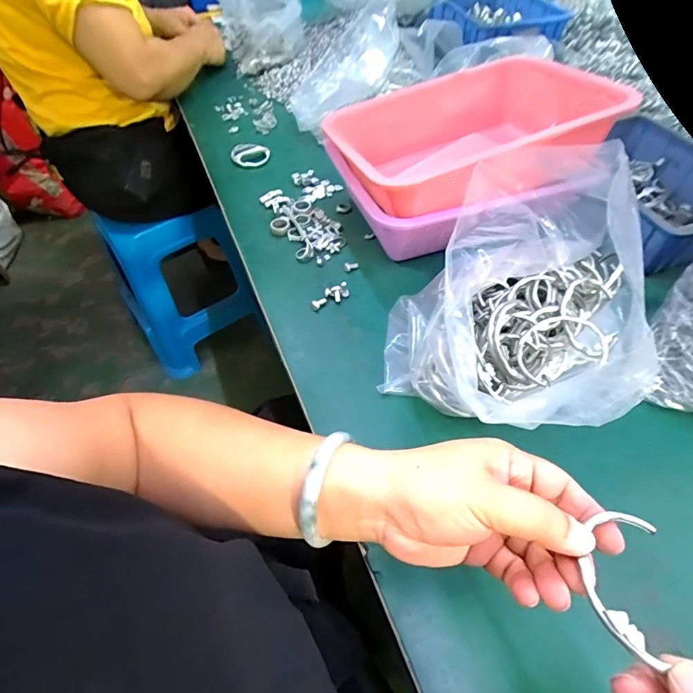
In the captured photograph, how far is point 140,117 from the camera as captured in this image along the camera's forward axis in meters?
0.834

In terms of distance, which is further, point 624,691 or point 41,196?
point 41,196

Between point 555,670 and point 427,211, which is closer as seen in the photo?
point 555,670

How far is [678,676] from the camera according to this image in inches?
6.51

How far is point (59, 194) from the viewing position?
1.667 m

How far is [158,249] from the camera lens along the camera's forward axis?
102.4 centimetres

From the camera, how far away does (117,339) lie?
56.67 inches

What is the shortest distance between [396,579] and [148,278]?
1.070 m

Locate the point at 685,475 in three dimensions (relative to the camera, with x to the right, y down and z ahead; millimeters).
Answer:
(285, 108, 342)

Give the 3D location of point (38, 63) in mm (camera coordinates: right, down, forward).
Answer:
(-515, -472, 680)

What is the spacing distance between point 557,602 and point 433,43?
86.6 centimetres

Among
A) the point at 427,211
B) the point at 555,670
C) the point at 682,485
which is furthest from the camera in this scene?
the point at 427,211

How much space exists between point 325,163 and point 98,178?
0.508 metres

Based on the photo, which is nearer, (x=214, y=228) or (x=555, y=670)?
(x=555, y=670)

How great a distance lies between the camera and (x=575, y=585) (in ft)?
0.639

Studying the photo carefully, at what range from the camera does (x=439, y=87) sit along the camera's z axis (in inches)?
20.82

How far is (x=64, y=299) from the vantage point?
57.35 inches

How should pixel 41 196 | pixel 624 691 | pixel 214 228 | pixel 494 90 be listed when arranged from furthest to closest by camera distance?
pixel 41 196
pixel 214 228
pixel 494 90
pixel 624 691

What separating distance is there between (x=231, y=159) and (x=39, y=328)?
1.241 meters

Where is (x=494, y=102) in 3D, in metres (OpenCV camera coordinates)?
(0.202, -0.334, 0.555)

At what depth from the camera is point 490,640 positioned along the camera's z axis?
10.91 inches

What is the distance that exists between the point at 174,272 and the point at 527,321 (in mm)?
1448

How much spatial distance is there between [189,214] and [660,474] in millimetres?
1014
